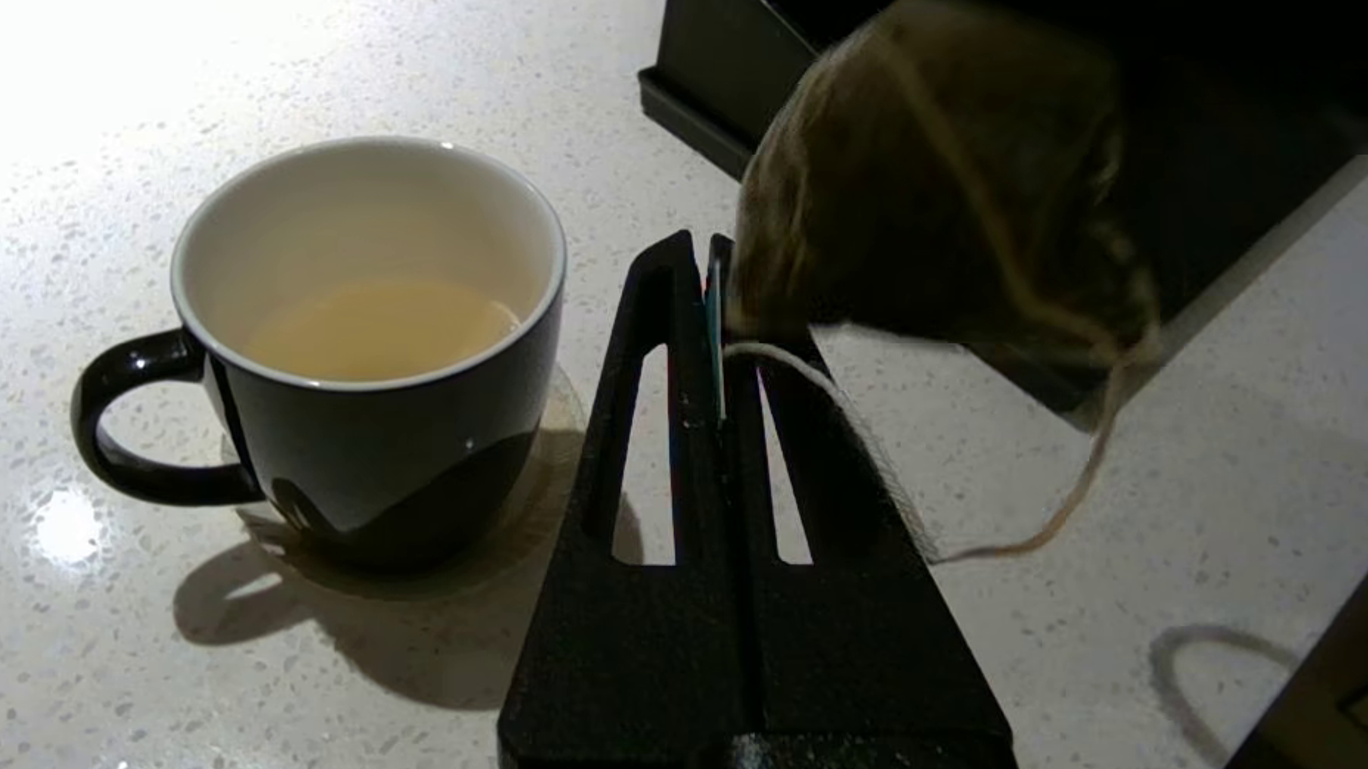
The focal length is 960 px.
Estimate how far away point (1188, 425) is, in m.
0.345
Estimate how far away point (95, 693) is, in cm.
23.7
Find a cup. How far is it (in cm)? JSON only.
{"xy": [385, 457], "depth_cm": 21.8}
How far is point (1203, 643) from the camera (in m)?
0.282
